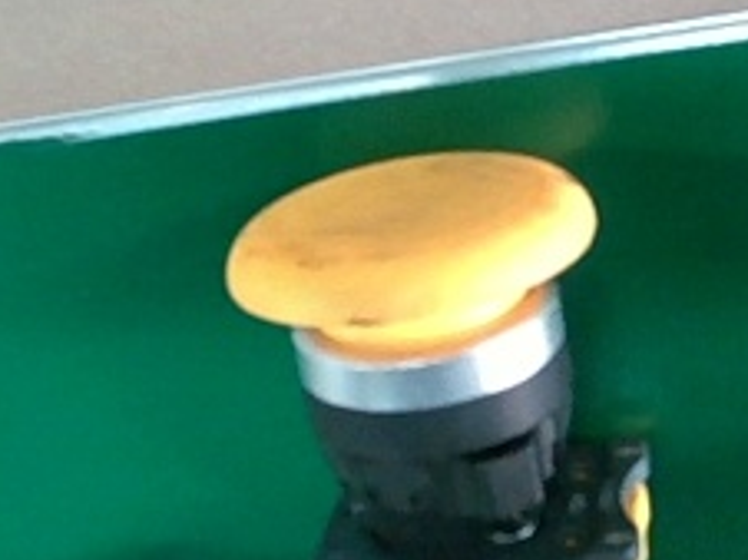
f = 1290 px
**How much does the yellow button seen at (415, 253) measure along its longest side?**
Roughly 3.9 centimeters.

